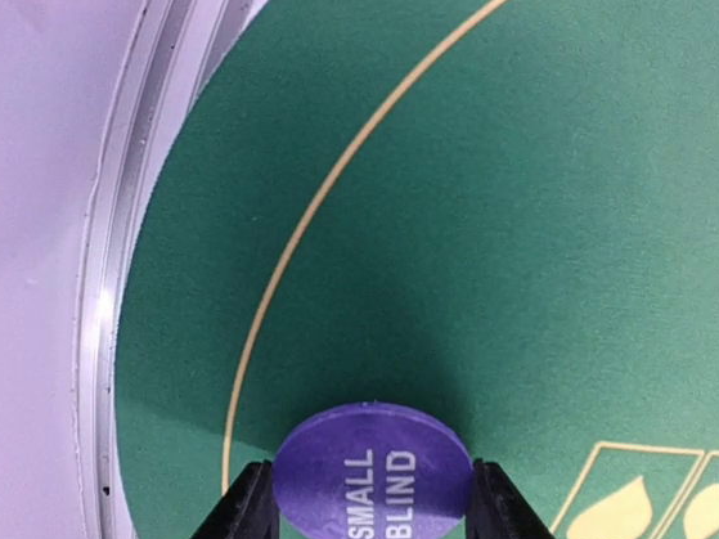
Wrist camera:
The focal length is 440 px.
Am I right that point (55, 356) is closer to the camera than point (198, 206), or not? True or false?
false
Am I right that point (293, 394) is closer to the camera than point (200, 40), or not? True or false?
true
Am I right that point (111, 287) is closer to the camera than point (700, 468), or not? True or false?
false
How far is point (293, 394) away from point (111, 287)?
10 cm
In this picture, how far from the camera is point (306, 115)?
9 cm
